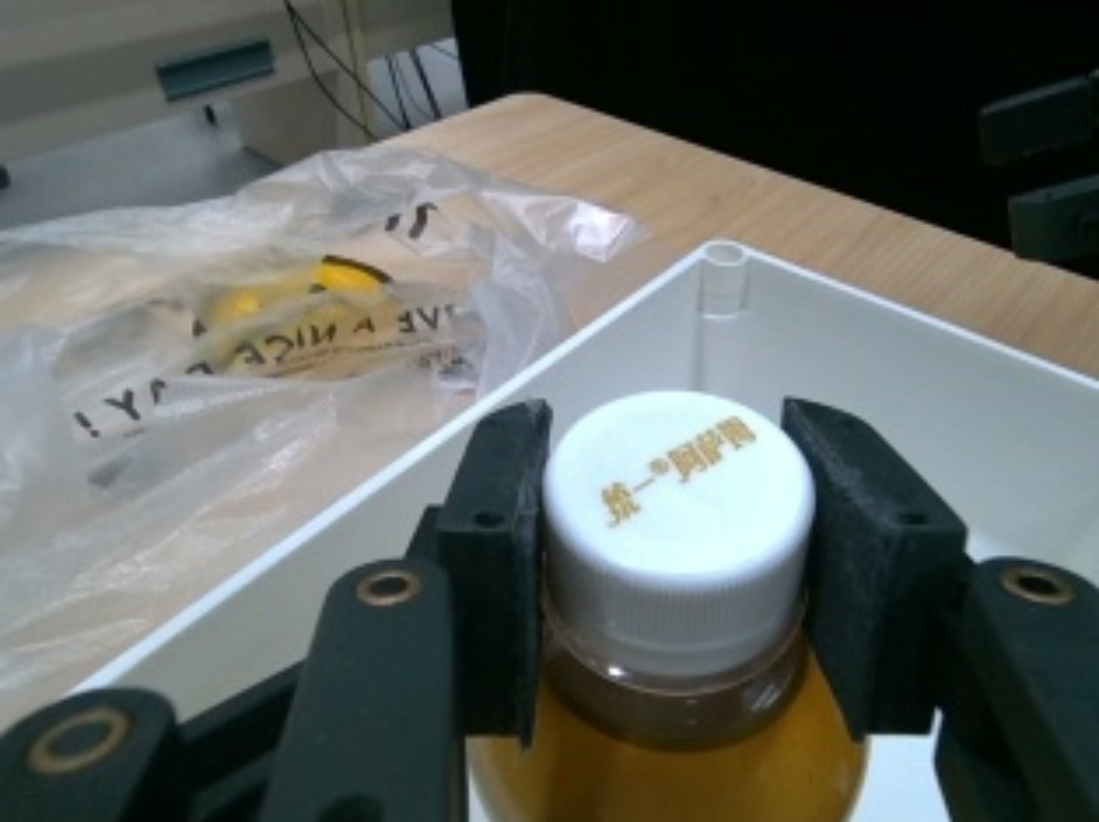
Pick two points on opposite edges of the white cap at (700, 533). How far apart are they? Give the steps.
Physical size ≈ 2.7 cm
Endpoints: (551, 533), (806, 533)
Size in the image = 806 − 551 = 255 px
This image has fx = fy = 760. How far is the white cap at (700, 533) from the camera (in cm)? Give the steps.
Distance = focal length × physical size / size in the image = 760 × 2.7 / 255 = 8.0 cm
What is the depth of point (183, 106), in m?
1.333
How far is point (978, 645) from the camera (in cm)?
6.4
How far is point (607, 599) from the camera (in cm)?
7.6
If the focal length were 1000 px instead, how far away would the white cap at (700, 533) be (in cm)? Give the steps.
Distance = focal length × physical size / size in the image = 1000 × 2.7 / 255 = 10.6 cm
